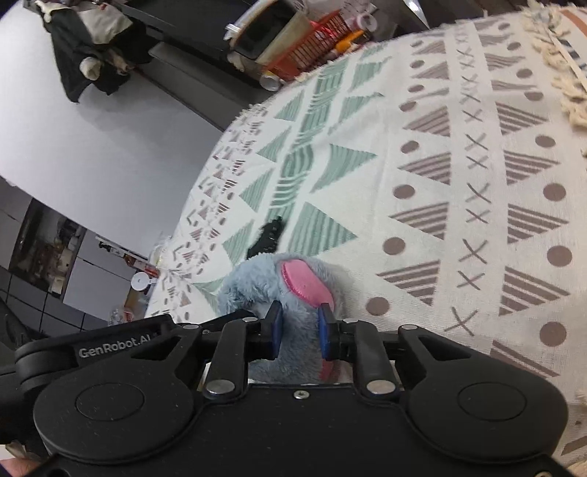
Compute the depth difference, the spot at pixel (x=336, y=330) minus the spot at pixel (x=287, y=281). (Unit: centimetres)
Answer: Approx. -4.2 centimeters
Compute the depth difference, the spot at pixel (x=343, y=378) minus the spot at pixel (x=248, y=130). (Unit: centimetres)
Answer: Approx. -37.9 centimeters
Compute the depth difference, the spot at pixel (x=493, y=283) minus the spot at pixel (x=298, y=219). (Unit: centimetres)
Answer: Approx. -14.3 centimeters
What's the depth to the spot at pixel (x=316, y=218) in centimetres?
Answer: Approx. 25.9 centimeters
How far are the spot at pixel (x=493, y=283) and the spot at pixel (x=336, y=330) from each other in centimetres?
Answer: Approx. 11.0 centimeters
